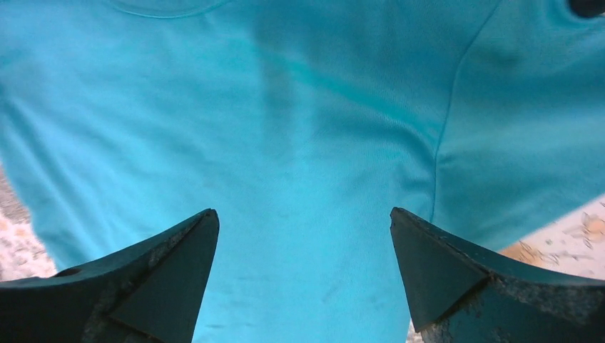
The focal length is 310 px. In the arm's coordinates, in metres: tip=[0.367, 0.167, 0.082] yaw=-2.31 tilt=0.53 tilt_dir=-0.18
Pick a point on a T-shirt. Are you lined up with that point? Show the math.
T-shirt: at (301, 114)
Where the gripper would land: (336, 157)
Gap right in the image ≈ -0.025 m
Gap up in the image ≈ 0.029 m
Image right, in the arm's axes = (cos(yaw), sin(yaw)) = (cos(-2.31), sin(-2.31)) = (-0.674, -0.739)
Image up, in the arm's axes = (-sin(yaw), cos(yaw)) = (0.739, -0.674)
Move = gap right × image right + gap up × image up = -0.025 × (-0.674, -0.739) + 0.029 × (0.739, -0.674) = (0.038, -0.001) m
Target = tip + move = (0.367, 0.167) + (0.038, -0.001) = (0.405, 0.166) m
Distance to move = √(0.038² + (-0.001)²) = 0.038 m
Lined up (within 0.02 m)? 0.038 ≥ 0.02, so no
